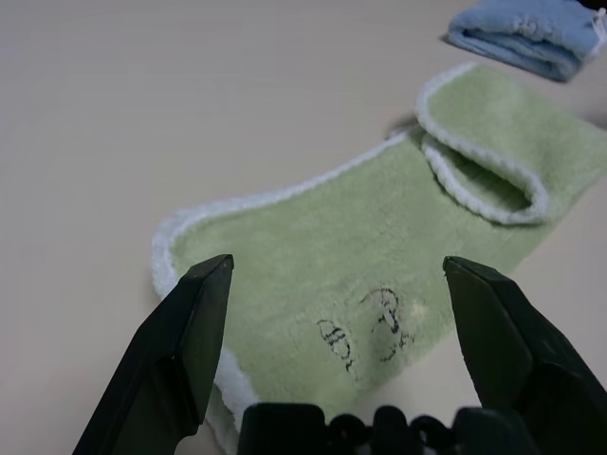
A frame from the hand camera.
- Give the depth of the point at (192, 399) relative to the camera. Answer in centimeters.
= 8.5
- So how far away from us is the point at (404, 212) in this picture in centimeters?
= 23.4
- How far would I have to move to get from the point at (248, 189) to the point at (339, 59) in a straight line in centimeters?
= 23.5
